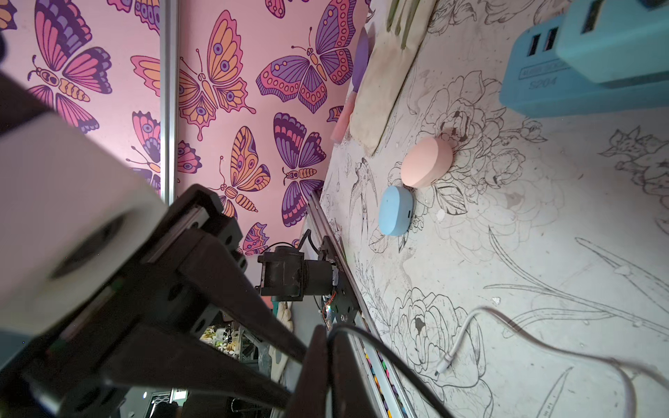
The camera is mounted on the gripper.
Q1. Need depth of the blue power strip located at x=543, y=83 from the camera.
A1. Approximately 5.8 in

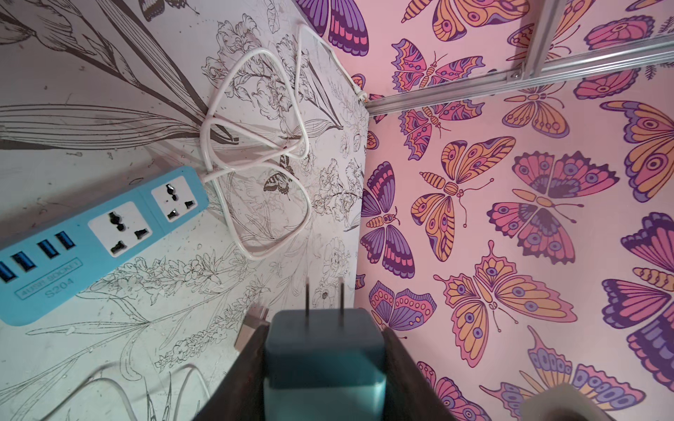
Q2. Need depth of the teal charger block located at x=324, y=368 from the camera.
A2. Approximately 3.0 in

